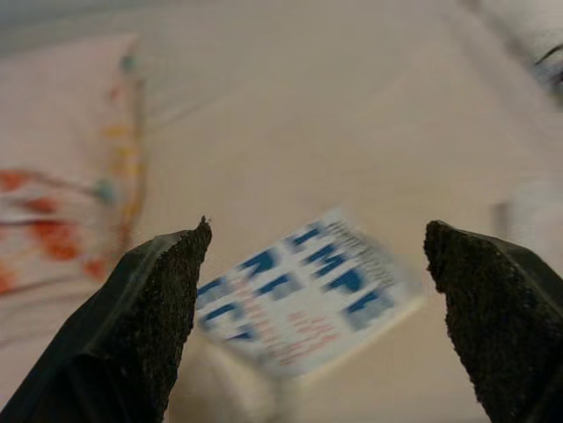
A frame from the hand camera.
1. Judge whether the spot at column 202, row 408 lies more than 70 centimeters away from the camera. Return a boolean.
false
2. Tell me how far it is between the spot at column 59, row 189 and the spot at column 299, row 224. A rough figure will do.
About 24 centimeters apart.
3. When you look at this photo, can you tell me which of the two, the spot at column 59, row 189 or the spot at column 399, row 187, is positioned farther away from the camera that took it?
The spot at column 399, row 187.
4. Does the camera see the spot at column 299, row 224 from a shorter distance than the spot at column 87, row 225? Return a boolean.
false
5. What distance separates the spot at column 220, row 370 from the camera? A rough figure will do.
Depth: 33 centimeters.
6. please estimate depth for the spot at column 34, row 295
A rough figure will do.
That's 26 centimeters.
